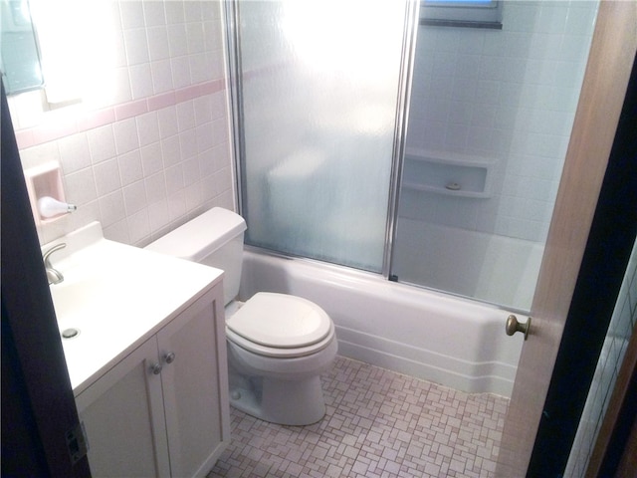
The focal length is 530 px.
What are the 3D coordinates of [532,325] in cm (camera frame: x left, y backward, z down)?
(-45, -110, 18)

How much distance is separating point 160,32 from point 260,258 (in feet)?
3.58

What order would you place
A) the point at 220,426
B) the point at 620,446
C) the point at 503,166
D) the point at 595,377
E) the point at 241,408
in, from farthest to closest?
1. the point at 503,166
2. the point at 241,408
3. the point at 220,426
4. the point at 595,377
5. the point at 620,446

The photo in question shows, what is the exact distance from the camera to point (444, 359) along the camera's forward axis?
2.25m

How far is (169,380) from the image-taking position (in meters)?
1.46

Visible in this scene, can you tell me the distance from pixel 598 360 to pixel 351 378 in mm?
1578

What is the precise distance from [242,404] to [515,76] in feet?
6.36

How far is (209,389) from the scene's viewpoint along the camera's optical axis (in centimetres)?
166

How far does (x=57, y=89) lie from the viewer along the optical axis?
148 centimetres

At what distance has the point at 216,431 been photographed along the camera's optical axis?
1.77 metres

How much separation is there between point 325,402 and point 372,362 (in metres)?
0.33

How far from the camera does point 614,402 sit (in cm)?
64

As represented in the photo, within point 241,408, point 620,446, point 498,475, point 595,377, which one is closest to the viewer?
point 620,446

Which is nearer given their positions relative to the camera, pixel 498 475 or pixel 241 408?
pixel 498 475

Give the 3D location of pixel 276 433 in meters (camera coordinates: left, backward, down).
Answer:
(0.16, -2.04, 0.75)

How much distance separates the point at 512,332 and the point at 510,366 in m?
1.16

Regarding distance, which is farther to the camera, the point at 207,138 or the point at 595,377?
the point at 207,138

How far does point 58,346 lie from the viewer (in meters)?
0.66

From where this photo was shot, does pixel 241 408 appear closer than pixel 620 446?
No

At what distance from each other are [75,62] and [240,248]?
3.07 ft

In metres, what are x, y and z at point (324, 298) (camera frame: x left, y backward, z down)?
(-0.03, -2.40, 0.27)

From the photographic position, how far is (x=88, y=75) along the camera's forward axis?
1598mm

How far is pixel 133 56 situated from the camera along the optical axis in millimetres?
1746
